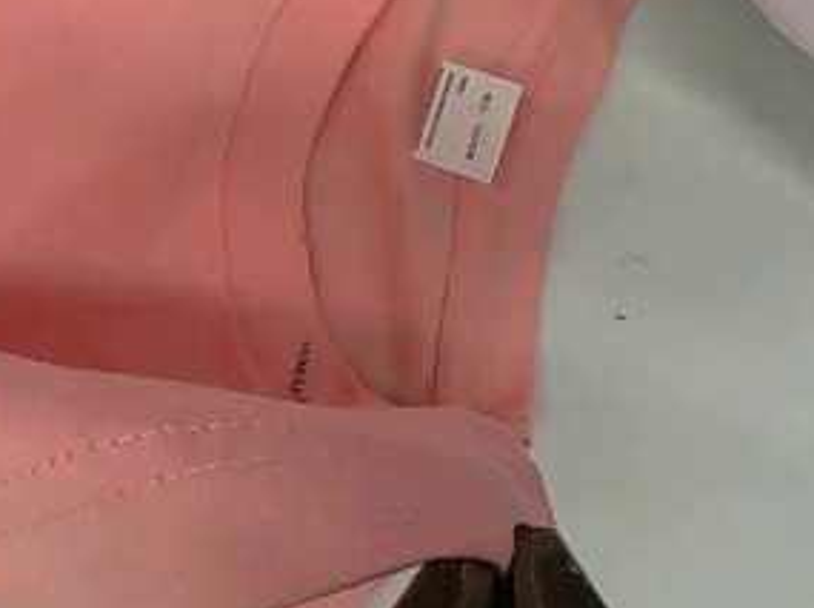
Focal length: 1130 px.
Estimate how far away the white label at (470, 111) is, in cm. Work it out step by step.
True size ≈ 2.5 cm
Opposite edges: (451, 172), (484, 72)
Size in pixels = √((484 − 451)² + (172 − 72)²) = 105 px
Depth = focal length × true size / size in pixels = 1130 × 2.5 / 105 = 26.9 cm
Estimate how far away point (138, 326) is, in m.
0.284
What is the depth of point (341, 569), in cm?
17.0
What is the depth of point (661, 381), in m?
0.335
